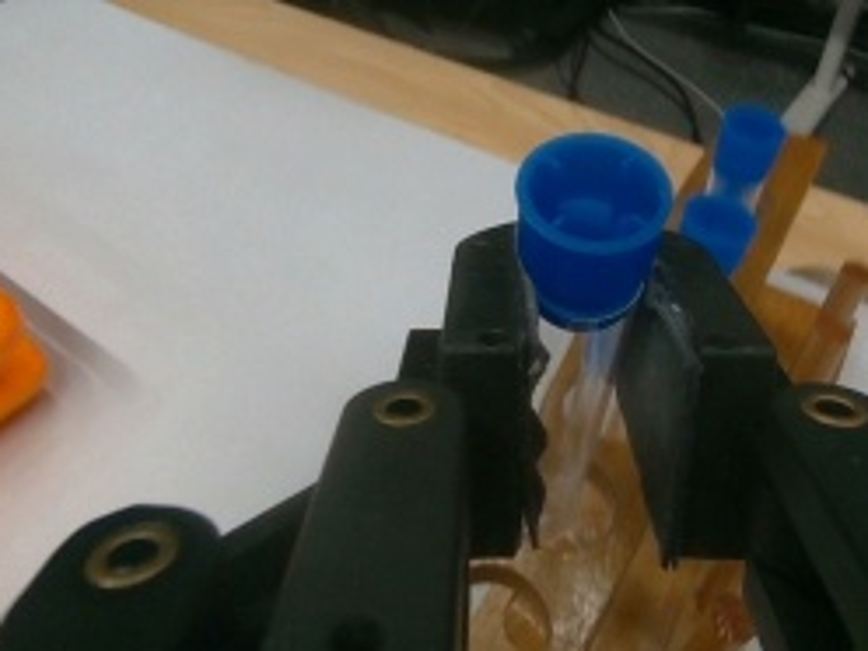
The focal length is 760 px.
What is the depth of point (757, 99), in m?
1.653
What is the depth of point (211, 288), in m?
0.320
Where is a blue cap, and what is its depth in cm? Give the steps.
Pixel: (589, 180)
Edge pixels: (593, 134), (593, 327)
Size in the image = 327 - 134 = 193 px
Real size ≈ 2.0 cm
Depth = focal length × real size / size in the image = 760 × 2.0 / 193 = 7.9 cm
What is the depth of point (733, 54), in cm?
179.6
